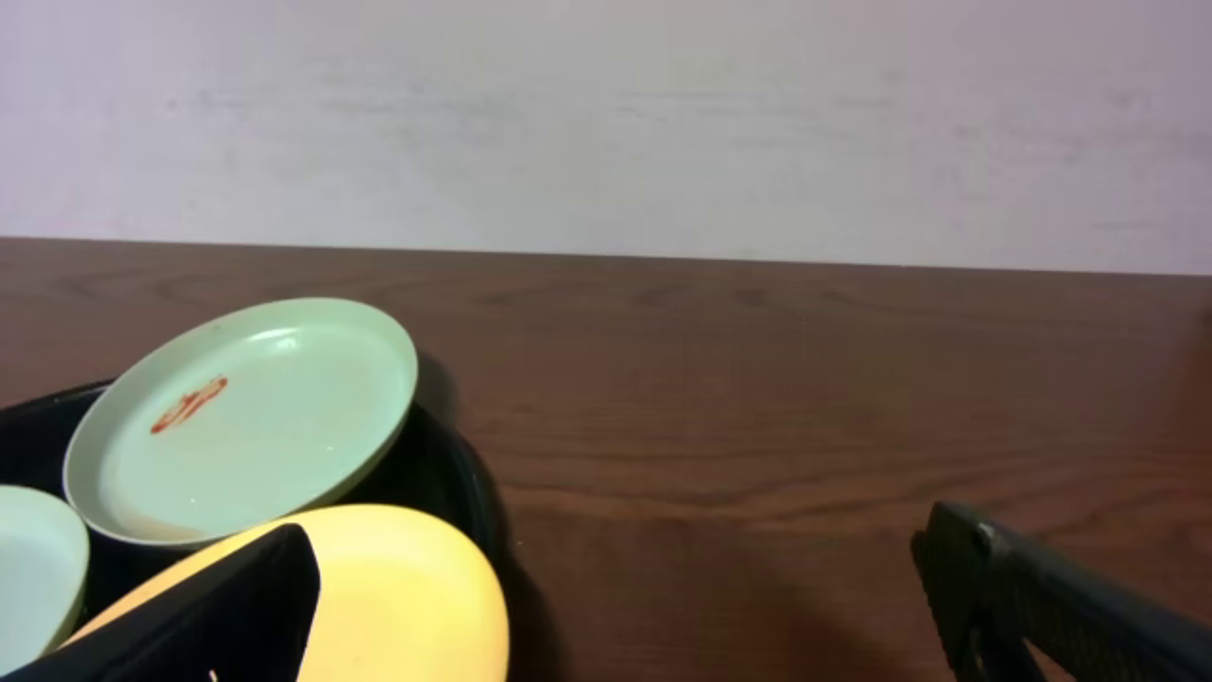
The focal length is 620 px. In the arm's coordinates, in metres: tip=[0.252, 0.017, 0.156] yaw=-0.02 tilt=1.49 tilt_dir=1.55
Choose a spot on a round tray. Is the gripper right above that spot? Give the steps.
Round tray: at (464, 482)
Spot straight below the gripper: below the image
Offset right in the image ≈ -0.068 m
Offset up in the image ≈ 0.172 m
Image right, in the arm's axes = (cos(yaw), sin(yaw)) = (cos(-0.02), sin(-0.02)) = (1.000, -0.020)
Image up, in the arm's axes = (-sin(yaw), cos(yaw)) = (0.020, 1.000)
Move = offset right × image right + offset up × image up = -0.068 × (1.000, -0.020) + 0.172 × (0.020, 1.000) = (-0.065, 0.173) m
Target = tip + move = (0.252, 0.017) + (-0.065, 0.173) = (0.187, 0.190) m
Length of the move = √((-0.065)² + 0.173²) = 0.185 m
Lined up (within 0.02 m)? 0.185 ≥ 0.02, so no
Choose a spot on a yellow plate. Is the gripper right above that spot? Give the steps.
Yellow plate: at (409, 580)
Spot straight below the gripper: below the image
Offset right in the image ≈ -0.078 m
Offset up in the image ≈ 0.105 m
Image right, in the arm's axes = (cos(yaw), sin(yaw)) = (cos(-0.02), sin(-0.02)) = (1.000, -0.020)
Image up, in the arm's axes = (-sin(yaw), cos(yaw)) = (0.020, 1.000)
Move = offset right × image right + offset up × image up = -0.078 × (1.000, -0.020) + 0.105 × (0.020, 1.000) = (-0.076, 0.107) m
Target = tip + move = (0.252, 0.017) + (-0.076, 0.107) = (0.176, 0.124) m
Length of the move = √((-0.076)² + 0.107²) = 0.131 m
Lined up (within 0.02 m)? 0.131 ≥ 0.02, so no
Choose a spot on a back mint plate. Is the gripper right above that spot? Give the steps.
Back mint plate: at (247, 417)
Spot straight below the gripper: below the image
Offset right in the image ≈ -0.206 m
Offset up in the image ≈ 0.222 m
Image right, in the arm's axes = (cos(yaw), sin(yaw)) = (cos(-0.02), sin(-0.02)) = (1.000, -0.020)
Image up, in the arm's axes = (-sin(yaw), cos(yaw)) = (0.020, 1.000)
Move = offset right × image right + offset up × image up = -0.206 × (1.000, -0.020) + 0.222 × (0.020, 1.000) = (-0.202, 0.226) m
Target = tip + move = (0.252, 0.017) + (-0.202, 0.226) = (0.050, 0.243) m
Length of the move = √((-0.202)² + 0.226²) = 0.303 m
Lined up (within 0.02 m)? 0.303 ≥ 0.02, so no
